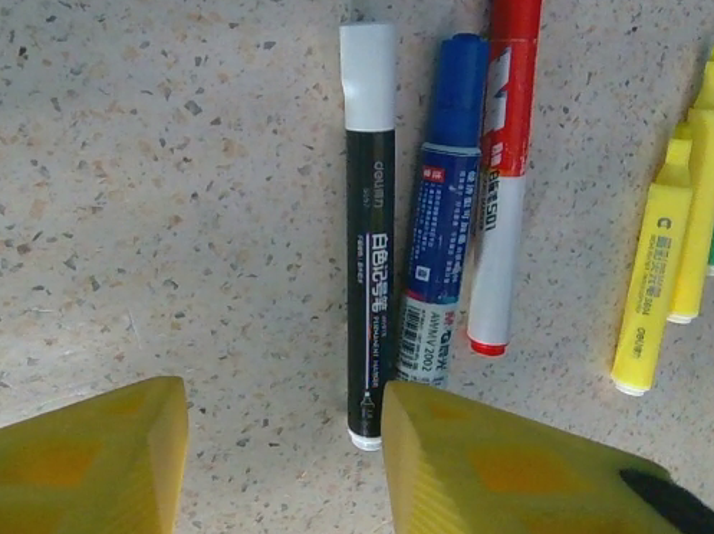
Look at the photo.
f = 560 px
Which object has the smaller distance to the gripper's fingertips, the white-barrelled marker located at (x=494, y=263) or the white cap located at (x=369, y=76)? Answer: the white cap
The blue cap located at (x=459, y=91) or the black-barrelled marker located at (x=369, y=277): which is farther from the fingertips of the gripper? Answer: the blue cap
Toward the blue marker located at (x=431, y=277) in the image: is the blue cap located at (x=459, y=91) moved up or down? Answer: down
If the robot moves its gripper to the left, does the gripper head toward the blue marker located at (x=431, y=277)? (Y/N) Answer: N
